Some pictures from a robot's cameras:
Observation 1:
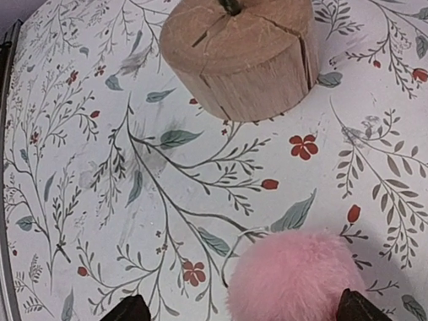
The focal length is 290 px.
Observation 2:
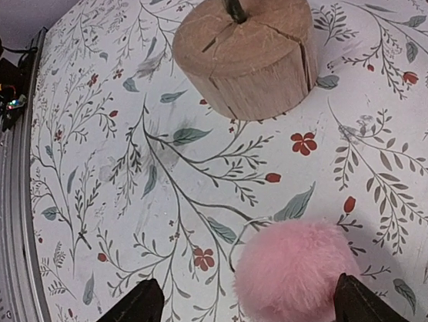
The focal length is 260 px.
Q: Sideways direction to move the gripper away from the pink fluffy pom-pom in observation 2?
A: left
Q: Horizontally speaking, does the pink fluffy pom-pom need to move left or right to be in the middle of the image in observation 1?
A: left
